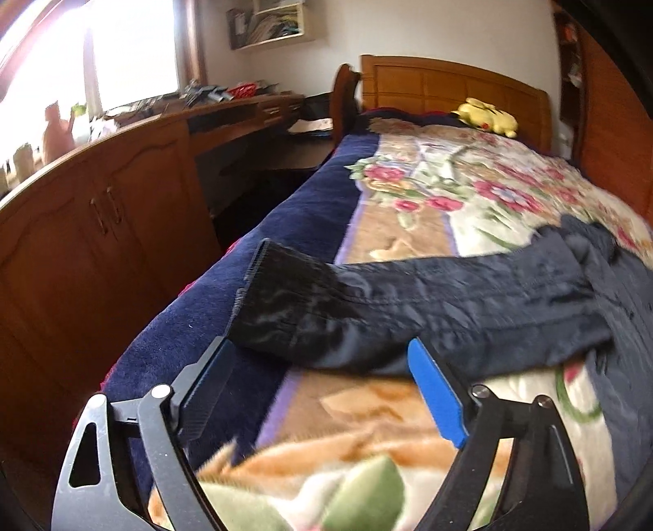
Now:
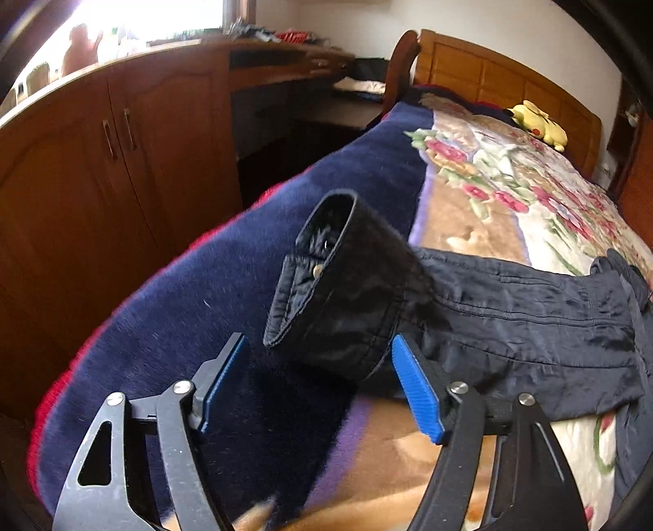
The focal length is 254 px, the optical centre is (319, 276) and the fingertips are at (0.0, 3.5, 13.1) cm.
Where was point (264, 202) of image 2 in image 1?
[225, 255]
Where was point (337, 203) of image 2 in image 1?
[261, 248]
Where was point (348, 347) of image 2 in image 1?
[269, 332]
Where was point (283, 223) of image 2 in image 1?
[237, 268]
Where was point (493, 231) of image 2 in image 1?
[416, 236]
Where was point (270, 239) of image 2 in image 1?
[228, 280]
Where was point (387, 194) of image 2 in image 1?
[319, 229]
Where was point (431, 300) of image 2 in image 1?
[334, 298]
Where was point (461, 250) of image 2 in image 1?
[381, 258]
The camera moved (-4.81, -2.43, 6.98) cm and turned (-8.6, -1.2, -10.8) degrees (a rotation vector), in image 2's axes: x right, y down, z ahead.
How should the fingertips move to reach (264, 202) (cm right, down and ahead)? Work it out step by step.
Match in image 1: (225, 255)
Lens distortion: too large to triangulate
Estimated depth: about 22.9 cm
Right of the camera: about -5.2 cm
Down from the camera: about -6.9 cm
Offset = (right, down, depth) - fingertips = (-5.2, -6.9, 22.9) - (0.0, 3.5, 13.1) = (-5.2, -10.4, 9.8) cm
Between the fingers? no
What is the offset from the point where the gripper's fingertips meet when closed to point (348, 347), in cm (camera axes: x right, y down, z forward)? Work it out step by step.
Match in image 1: (269, 332)
Lens distortion: small
With the camera's turn undone = (269, 332) rotated by (8.6, 1.2, 10.8) degrees = (270, 284)
Shift in x = 270 - 348 = -78 px
Pixels from centre = 270 - 319 = -49 px
Depth = (focal length * move right - pixels from centre * move ahead) / shift = (254 * (-4.81) - (-49) * 6.98) / (-78) = (-1221.74 - (-342.02)) / (-78) = -879.72 / (-78) = 11.3 cm
Right of the camera: about 1.4 cm
Down from the camera: about 3.3 cm
Offset = (right, down, depth) - fingertips = (1.4, 3.3, 11.3) - (0.0, 3.5, 13.1) = (1.4, -0.2, -1.8) cm
Between the fingers? yes
